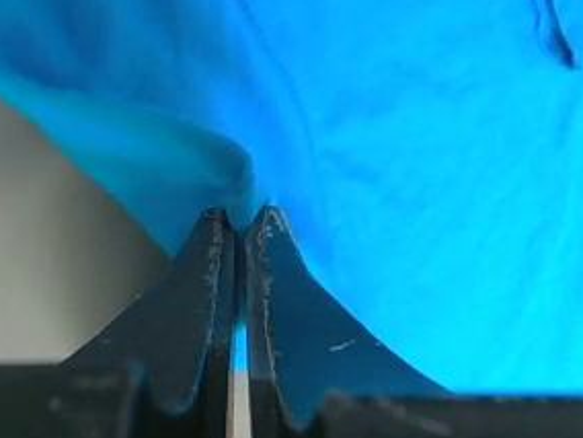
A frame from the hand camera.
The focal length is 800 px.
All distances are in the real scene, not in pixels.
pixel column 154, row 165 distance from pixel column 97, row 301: 9 cm
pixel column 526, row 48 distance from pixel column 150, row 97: 14 cm
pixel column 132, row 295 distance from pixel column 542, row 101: 16 cm
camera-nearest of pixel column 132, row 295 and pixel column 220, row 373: Pixel column 220, row 373
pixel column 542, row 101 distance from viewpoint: 30 cm
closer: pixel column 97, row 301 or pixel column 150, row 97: Pixel column 150, row 97
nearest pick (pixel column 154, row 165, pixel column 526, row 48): Pixel column 154, row 165
